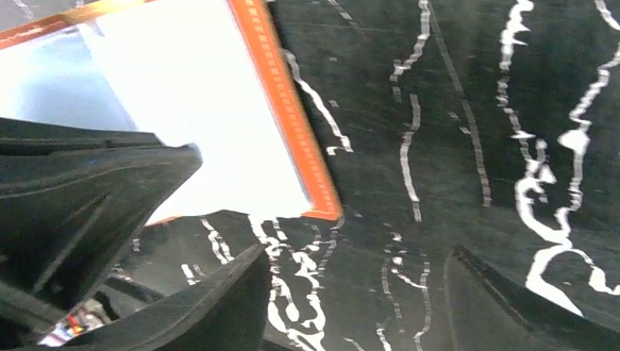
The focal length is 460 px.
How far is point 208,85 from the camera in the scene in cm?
18.5

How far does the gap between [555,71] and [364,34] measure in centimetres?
5.9

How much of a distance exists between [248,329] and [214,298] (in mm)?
22

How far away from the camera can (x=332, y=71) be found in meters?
0.16

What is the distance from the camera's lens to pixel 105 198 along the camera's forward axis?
180mm

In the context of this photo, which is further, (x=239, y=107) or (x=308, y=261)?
(x=308, y=261)

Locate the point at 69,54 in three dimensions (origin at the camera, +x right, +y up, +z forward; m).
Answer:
(-0.102, 0.052, 0.212)

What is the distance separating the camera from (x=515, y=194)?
0.15 meters

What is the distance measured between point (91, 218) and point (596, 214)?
17.6 cm

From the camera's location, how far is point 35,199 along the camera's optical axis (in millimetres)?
160

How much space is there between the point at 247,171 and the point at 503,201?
0.350ft

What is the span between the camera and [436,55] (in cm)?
13.9

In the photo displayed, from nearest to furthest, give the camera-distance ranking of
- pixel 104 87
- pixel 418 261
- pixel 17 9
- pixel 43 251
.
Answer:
pixel 43 251, pixel 418 261, pixel 104 87, pixel 17 9

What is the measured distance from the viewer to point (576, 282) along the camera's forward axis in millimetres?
157

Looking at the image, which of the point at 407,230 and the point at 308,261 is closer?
the point at 407,230

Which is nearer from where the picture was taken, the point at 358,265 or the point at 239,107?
the point at 239,107

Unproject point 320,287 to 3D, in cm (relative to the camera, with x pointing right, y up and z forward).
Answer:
(0.6, -5.9, 24.1)

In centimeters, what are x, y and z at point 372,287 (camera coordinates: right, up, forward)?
(3.1, -5.4, 21.9)

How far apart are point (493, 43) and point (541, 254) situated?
0.08 metres

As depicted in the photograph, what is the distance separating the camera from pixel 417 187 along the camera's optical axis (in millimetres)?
171

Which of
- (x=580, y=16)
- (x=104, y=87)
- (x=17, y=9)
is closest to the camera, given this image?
(x=580, y=16)

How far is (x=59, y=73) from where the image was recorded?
0.22m

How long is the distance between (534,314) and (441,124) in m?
0.08
